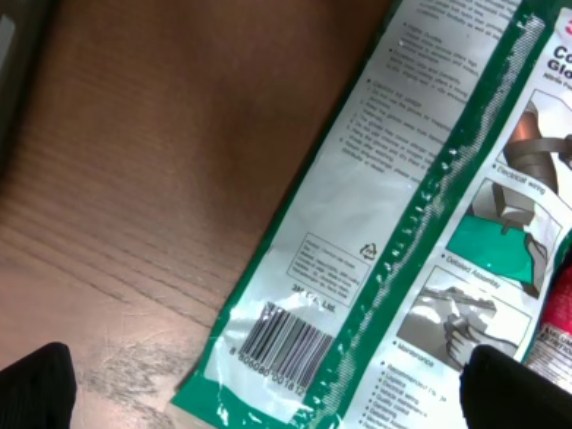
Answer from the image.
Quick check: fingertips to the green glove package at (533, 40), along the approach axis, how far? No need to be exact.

6 in

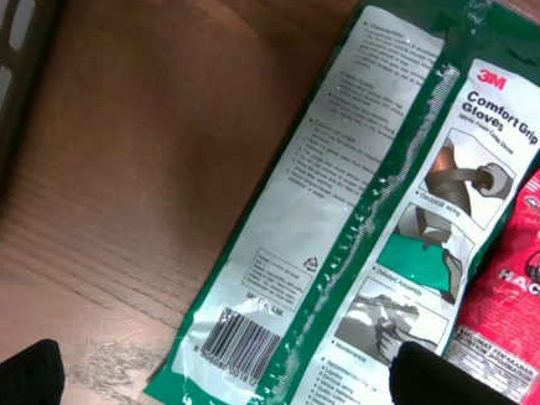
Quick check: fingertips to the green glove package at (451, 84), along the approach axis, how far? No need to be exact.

7 in

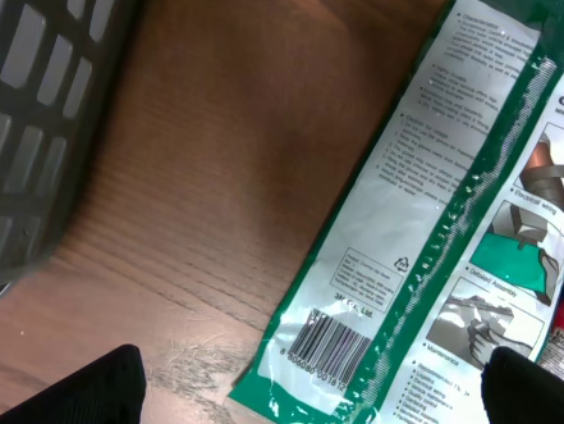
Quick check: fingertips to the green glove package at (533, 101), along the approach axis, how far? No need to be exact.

6 in

